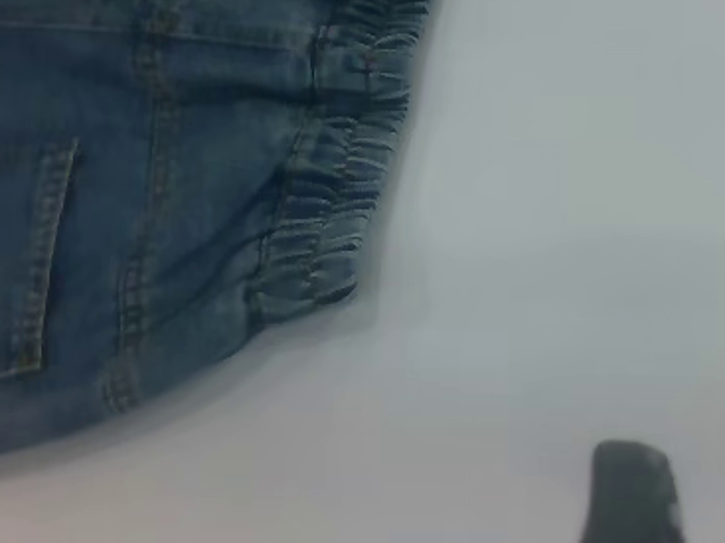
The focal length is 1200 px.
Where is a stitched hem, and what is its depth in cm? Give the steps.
Position in the image: (360, 64)
Edge pixels: (311, 105), (397, 128)
Span in pixels = sqrt((397 - 311)^2 + (128 - 105)^2) = 89 px
Physical span: about 3.8 cm
Distance from the camera = focal length * physical span / span in pixels = 1200 * 3.8 / 89 = 51.2 cm
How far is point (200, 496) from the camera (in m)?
0.426
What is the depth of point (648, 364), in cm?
43.5
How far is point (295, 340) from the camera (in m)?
0.455
